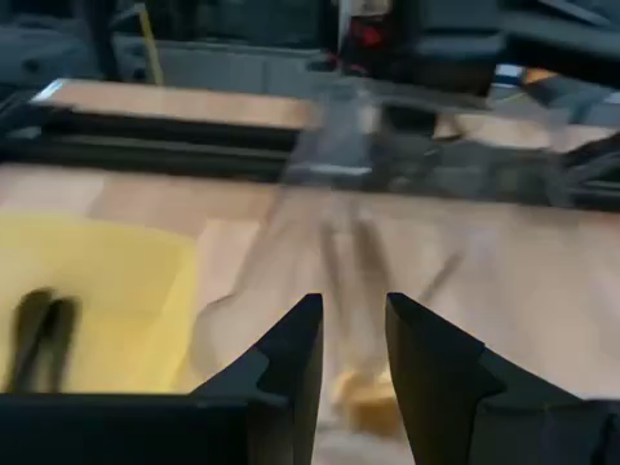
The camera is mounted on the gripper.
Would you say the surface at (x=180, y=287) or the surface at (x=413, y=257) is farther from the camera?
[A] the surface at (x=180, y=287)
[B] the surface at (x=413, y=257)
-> B
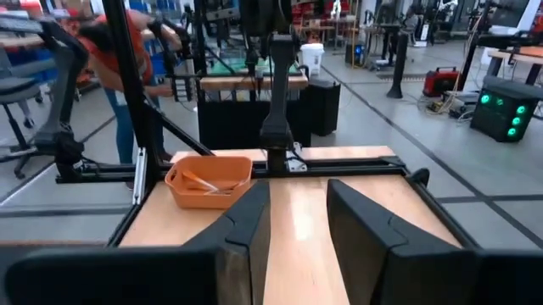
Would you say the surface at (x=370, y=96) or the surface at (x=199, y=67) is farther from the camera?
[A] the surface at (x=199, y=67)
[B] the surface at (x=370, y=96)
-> B
